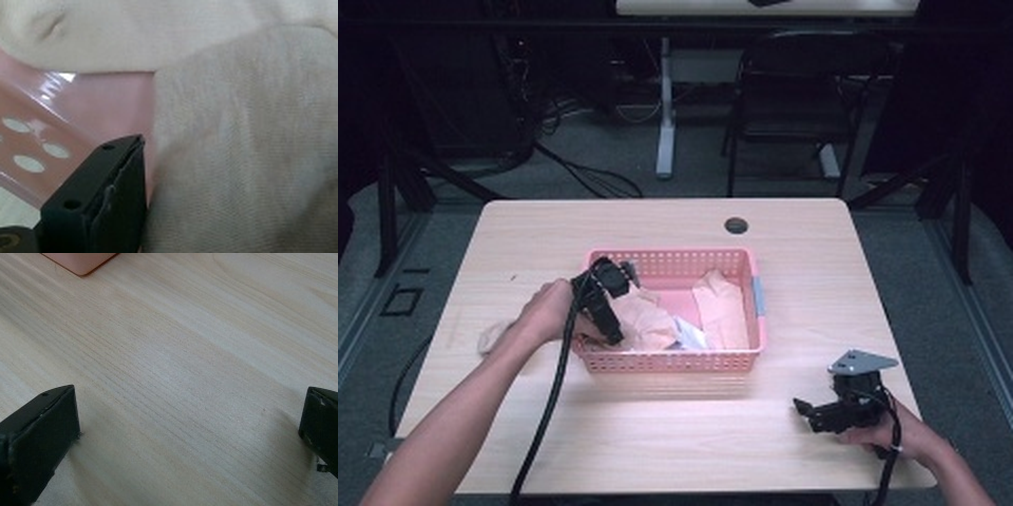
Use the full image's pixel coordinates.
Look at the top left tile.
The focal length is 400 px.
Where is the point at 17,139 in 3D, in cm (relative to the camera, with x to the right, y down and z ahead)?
(-4.5, 0.4, 13.0)

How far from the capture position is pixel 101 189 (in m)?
0.075

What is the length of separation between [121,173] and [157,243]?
1.7cm

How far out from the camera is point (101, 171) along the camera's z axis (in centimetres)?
8.2

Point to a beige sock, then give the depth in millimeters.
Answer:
(267, 226), 81 millimeters

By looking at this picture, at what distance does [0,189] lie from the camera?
6.68 inches

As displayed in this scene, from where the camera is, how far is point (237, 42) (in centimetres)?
12.3

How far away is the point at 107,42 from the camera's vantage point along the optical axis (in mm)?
144

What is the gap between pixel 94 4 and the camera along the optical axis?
0.142 m

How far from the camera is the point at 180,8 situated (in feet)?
0.435

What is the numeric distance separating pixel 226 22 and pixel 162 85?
0.029 metres

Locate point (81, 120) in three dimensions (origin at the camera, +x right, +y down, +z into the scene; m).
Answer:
(-0.031, -0.002, 0.155)

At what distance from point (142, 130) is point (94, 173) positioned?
70mm

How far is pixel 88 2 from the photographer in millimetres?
143

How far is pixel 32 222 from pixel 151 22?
0.093 meters
